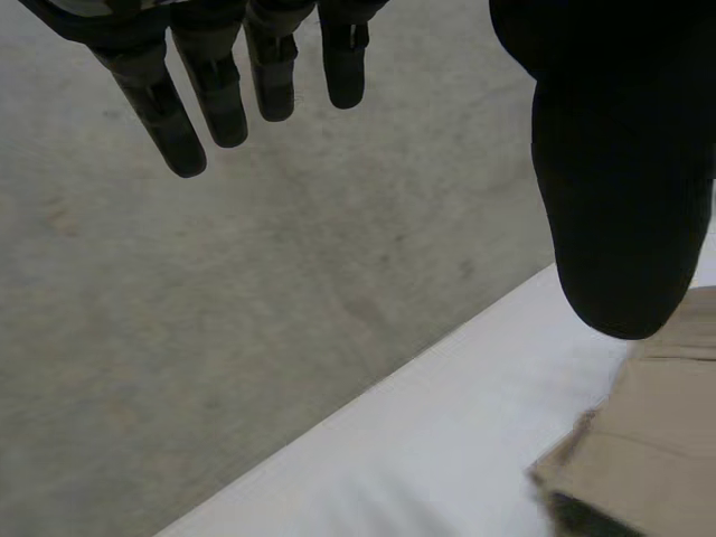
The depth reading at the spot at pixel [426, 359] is 62.1 centimetres.
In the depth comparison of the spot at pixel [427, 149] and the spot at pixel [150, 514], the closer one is the spot at pixel [150, 514].
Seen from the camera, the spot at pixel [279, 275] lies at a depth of 60.6 centimetres.
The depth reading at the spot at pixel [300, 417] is 60.4 centimetres.
